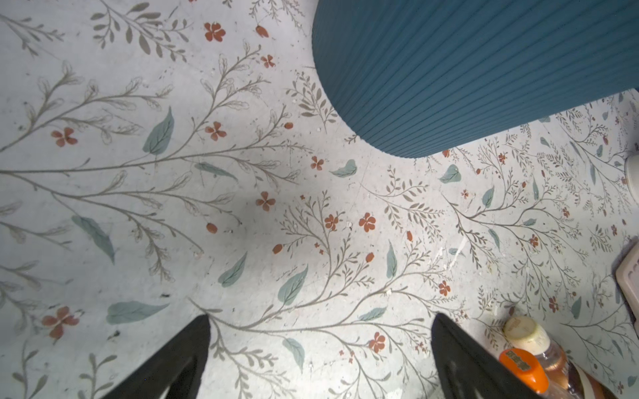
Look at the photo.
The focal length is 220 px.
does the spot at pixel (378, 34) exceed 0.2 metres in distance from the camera Nope
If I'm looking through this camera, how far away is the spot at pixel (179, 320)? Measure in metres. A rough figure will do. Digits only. 0.15
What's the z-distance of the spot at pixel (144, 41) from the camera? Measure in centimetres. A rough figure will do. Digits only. 16
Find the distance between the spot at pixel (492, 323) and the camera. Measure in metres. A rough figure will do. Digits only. 0.24
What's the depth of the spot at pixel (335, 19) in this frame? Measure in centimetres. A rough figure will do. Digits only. 16
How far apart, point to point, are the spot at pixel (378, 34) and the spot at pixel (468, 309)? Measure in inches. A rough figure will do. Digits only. 10
